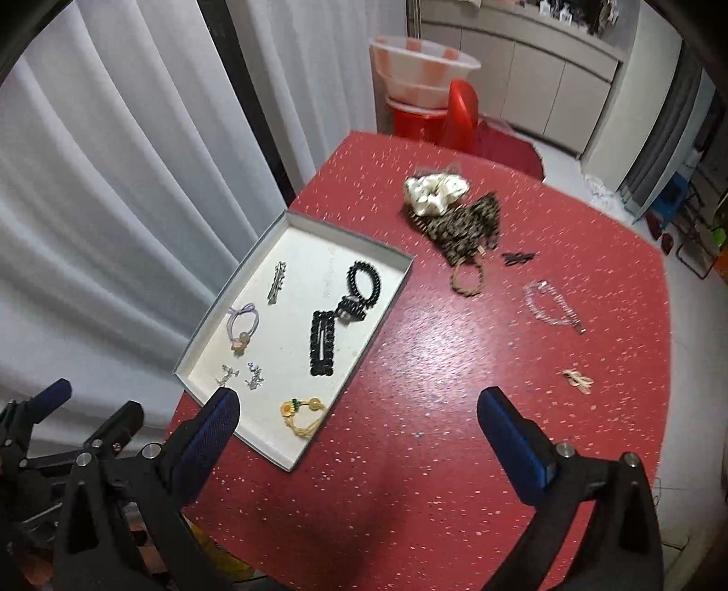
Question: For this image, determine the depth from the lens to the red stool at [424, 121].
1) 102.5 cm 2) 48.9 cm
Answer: 1) 102.5 cm

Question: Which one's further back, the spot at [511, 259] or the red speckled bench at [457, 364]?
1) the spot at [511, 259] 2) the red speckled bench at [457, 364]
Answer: 1) the spot at [511, 259]

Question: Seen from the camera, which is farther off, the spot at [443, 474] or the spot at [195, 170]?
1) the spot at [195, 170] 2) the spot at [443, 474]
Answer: 1) the spot at [195, 170]

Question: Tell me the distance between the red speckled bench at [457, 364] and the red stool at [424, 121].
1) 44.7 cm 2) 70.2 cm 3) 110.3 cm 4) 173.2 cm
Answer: 3) 110.3 cm

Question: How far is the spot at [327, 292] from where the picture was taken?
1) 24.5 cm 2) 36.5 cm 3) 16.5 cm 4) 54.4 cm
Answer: 2) 36.5 cm

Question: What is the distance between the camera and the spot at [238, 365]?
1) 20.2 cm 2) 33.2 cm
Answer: 2) 33.2 cm

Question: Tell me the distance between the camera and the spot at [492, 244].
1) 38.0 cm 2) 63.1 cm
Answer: 1) 38.0 cm

